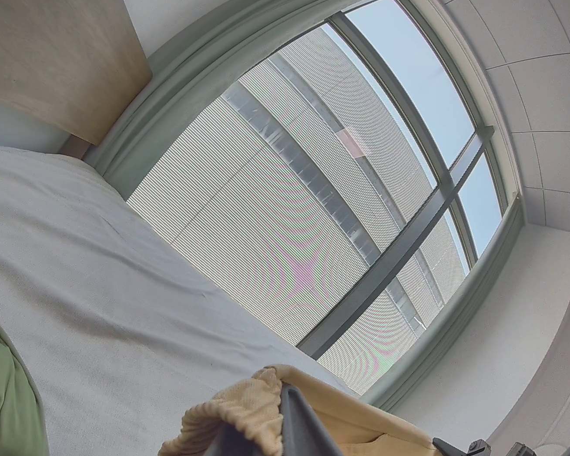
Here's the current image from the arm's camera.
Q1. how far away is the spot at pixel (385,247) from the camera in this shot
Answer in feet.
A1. Roughly 4.9ft.

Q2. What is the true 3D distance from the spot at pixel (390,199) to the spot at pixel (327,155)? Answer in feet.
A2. I'd say 1.8ft.

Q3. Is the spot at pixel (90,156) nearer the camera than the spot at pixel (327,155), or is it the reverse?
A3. I'd say the spot at pixel (90,156).

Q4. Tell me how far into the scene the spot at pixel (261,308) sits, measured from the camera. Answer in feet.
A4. The camera is 4.0ft from the spot at pixel (261,308).

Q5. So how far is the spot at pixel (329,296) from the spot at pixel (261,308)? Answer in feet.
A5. Approximately 1.5ft.

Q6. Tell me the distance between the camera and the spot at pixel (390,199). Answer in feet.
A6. Roughly 4.8ft from the viewpoint.

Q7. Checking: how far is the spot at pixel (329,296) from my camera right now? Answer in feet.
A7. About 4.6ft.

